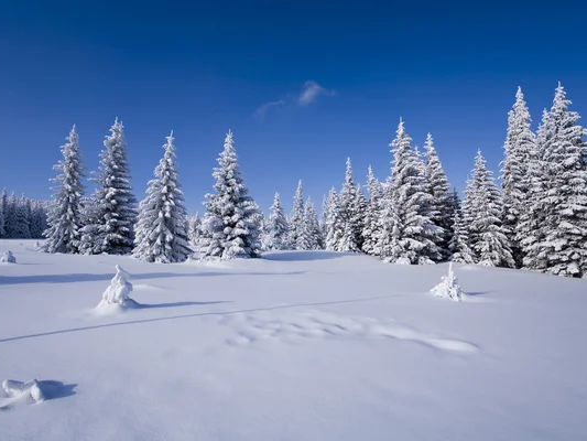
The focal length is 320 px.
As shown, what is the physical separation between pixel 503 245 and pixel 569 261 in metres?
6.49

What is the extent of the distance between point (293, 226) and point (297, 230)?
1377 mm

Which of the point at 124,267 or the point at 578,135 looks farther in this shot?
the point at 578,135

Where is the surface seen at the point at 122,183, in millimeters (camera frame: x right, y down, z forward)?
(-14118, -3052, 26863)

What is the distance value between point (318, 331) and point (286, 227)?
168 feet

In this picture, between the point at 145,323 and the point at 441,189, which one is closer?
the point at 145,323

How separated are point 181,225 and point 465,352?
23.6m

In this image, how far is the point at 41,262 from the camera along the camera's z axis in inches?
595

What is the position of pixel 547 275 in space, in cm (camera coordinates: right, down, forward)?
(1529, 328, 1862)

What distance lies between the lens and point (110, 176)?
85.7ft

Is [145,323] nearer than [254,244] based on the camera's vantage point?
Yes

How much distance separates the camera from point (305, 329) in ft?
19.0

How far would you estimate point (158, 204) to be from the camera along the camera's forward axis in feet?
83.2

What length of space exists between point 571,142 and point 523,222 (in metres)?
7.12

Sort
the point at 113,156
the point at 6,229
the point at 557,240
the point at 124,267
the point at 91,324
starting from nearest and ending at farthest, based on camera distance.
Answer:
the point at 91,324 < the point at 124,267 < the point at 557,240 < the point at 113,156 < the point at 6,229

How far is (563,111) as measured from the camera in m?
22.1

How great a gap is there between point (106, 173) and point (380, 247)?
25288 millimetres

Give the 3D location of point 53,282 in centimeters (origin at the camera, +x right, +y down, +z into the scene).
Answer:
(-740, 192, 1007)

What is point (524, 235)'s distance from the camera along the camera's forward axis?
2564cm

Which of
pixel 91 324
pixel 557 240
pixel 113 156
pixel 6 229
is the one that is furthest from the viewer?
pixel 6 229

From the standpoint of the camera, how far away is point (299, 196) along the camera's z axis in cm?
5756

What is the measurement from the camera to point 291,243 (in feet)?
191

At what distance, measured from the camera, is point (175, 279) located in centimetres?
1183
